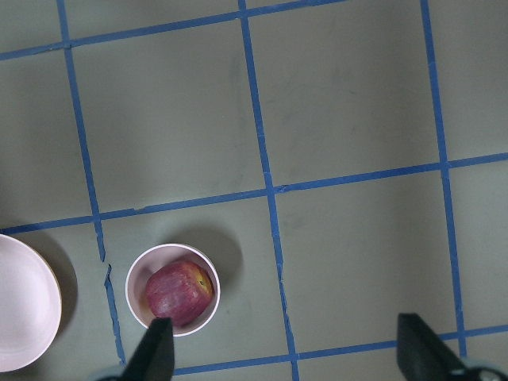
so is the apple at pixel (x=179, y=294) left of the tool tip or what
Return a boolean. True
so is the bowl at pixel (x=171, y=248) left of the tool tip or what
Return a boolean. True
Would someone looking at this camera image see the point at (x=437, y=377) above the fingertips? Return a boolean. False
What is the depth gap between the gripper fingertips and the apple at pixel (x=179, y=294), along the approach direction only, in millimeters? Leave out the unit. 295
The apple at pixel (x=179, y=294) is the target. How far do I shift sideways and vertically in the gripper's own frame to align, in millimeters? left: 110, then down: 103
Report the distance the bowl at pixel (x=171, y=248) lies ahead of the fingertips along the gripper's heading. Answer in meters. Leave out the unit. 0.344
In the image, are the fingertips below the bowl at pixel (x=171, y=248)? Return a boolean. True
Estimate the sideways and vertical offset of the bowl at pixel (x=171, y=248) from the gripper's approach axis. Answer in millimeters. left: 132, then down: 57
